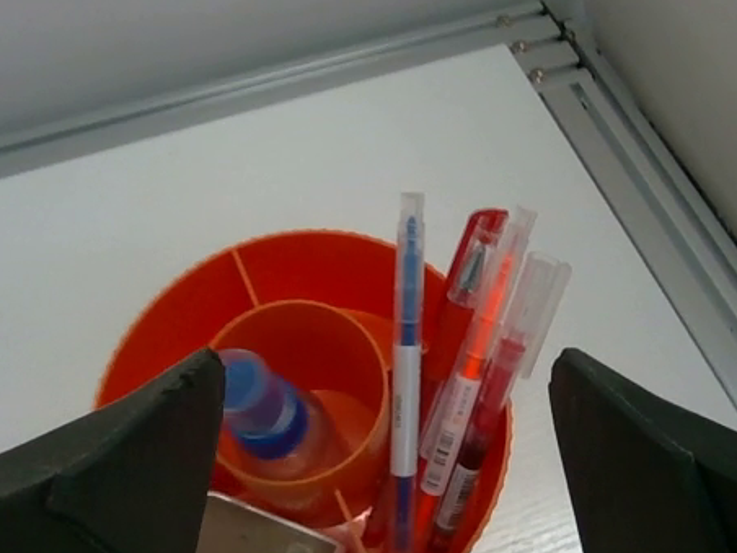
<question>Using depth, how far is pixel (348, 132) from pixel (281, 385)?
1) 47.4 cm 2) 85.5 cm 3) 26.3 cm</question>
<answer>3</answer>
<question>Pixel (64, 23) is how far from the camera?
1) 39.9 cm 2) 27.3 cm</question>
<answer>1</answer>
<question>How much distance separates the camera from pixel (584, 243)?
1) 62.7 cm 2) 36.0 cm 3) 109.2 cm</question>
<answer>2</answer>
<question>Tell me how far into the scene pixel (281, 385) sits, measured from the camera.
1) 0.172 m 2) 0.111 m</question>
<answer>1</answer>
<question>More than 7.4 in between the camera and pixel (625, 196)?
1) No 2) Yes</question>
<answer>2</answer>
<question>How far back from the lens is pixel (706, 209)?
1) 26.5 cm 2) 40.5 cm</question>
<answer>2</answer>
